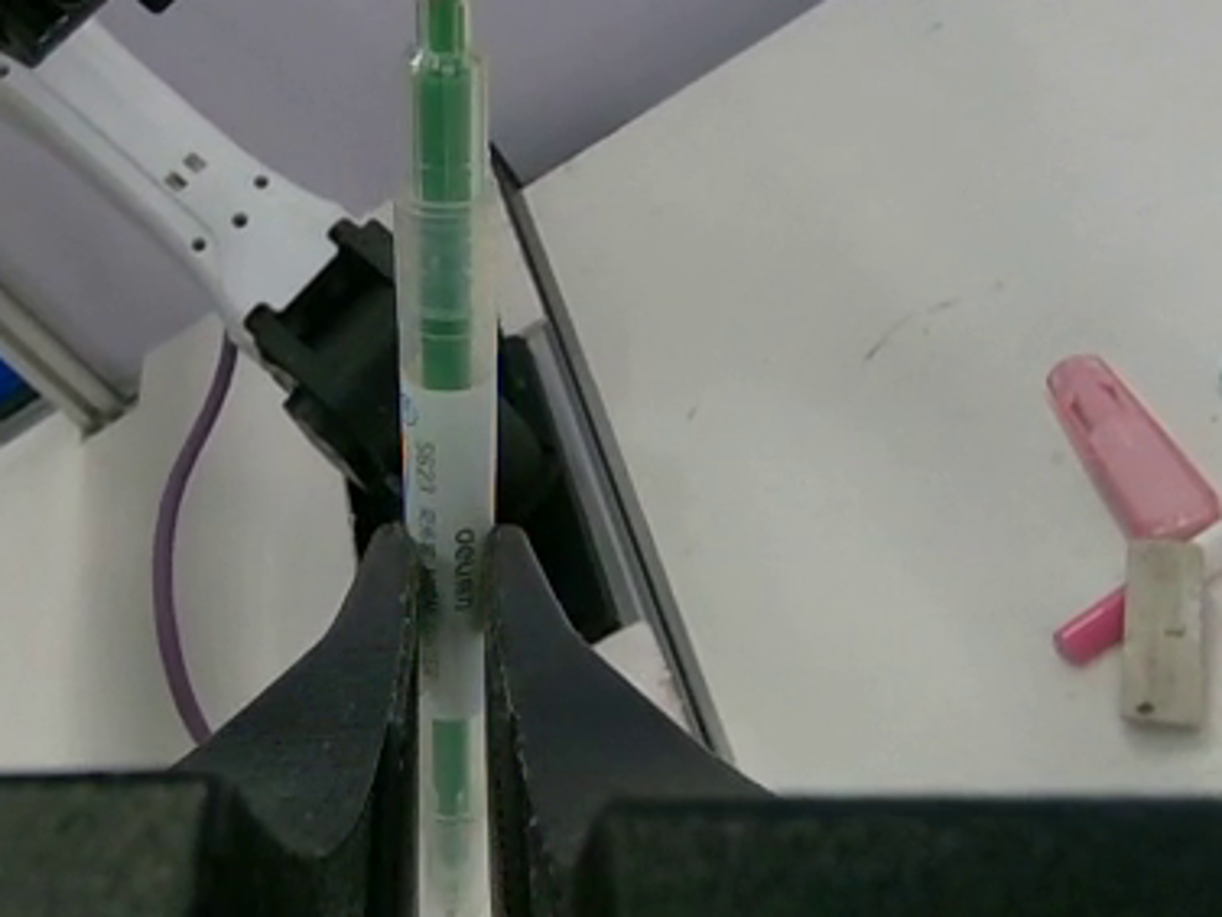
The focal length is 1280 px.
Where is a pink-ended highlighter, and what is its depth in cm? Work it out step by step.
Location: (1148, 482)
Endpoints: (1092, 478), (1158, 425)
Apparent size = sqrt((1158 - 1092)^2 + (478 - 425)^2) = 85 px
Real size ≈ 2.8 cm
Distance = focal length * real size / apparent size = 1280 * 2.8 / 85 = 42.2 cm
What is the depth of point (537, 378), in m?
0.61
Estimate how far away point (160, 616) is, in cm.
65.5
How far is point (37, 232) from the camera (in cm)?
77.5
